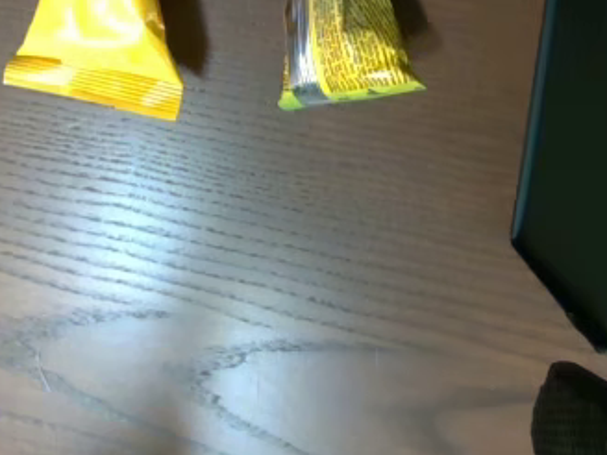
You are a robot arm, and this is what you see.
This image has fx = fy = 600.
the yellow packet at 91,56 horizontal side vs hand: Left
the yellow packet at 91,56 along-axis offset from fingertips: 13.7 cm
